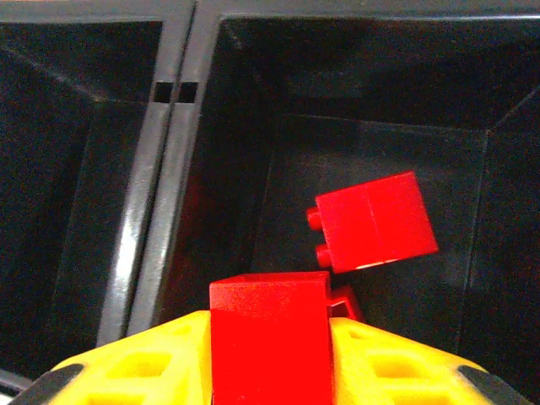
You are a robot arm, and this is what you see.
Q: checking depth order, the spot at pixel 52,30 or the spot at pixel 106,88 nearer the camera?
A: the spot at pixel 52,30
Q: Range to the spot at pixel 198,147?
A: about 10.4 cm
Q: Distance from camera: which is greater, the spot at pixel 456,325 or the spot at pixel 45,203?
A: the spot at pixel 45,203
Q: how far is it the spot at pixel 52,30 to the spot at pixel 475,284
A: about 19.8 cm
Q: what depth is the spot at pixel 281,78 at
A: about 13.4 cm
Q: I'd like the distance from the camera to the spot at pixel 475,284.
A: about 13.6 cm
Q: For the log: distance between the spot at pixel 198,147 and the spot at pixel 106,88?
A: about 12.1 cm
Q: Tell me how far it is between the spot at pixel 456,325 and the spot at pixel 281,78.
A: about 12.8 cm
